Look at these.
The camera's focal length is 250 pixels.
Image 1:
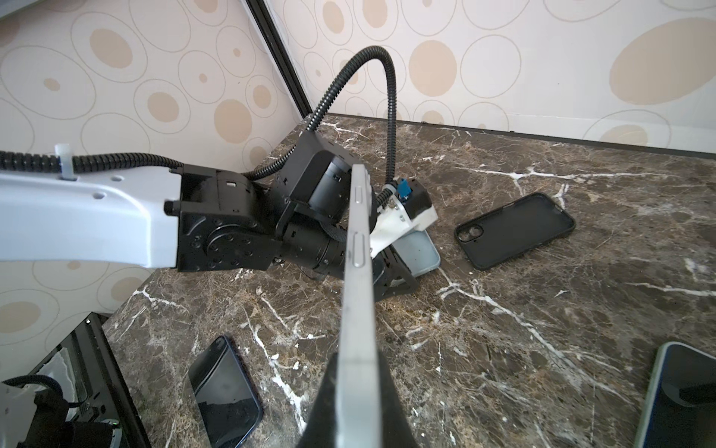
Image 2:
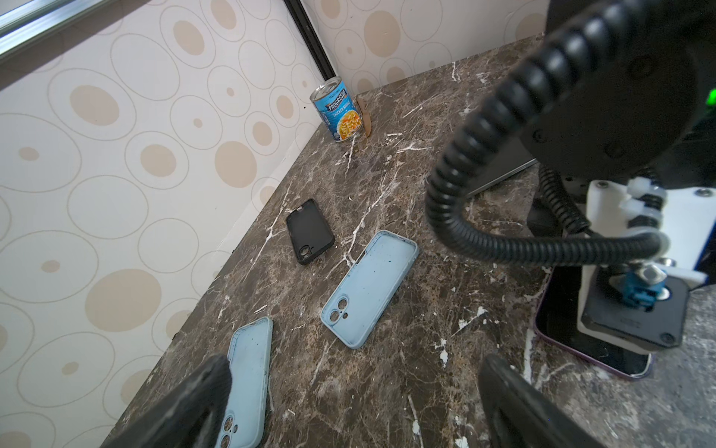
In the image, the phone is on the right.
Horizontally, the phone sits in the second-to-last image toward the left.
